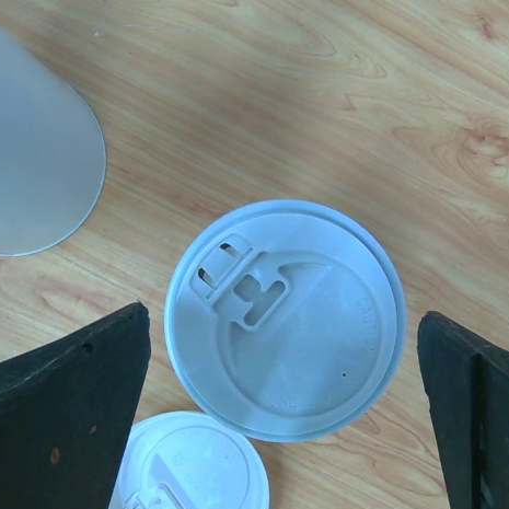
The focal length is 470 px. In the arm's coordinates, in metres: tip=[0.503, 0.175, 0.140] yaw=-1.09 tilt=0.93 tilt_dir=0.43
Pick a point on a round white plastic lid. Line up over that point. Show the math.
Round white plastic lid: pixel (192, 481)
Where the gripper would land: (279, 302)
Error right in the picture ≈ -0.048 m
Error up in the picture ≈ -0.098 m
Picture right, in the arm's axes = (cos(yaw), sin(yaw)) = (cos(-1.09), sin(-1.09)) = (0.462, -0.887)
Picture up, in the arm's axes = (-sin(yaw), cos(yaw)) = (0.887, 0.462)
Move = error right * picture right + error up * picture up = -0.048 * (0.462, -0.887) + (-0.098) * (0.887, 0.462) = (-0.109, -0.003) m
Goal = tip + move = (0.503, 0.175) + (-0.109, -0.003) = (0.394, 0.172) m
Length of the move = sqrt((-0.109)^2 + (-0.003)^2) = 0.109 m
Lined up to begin with (within 0.02 m)? 0.109 >= 0.02, so no
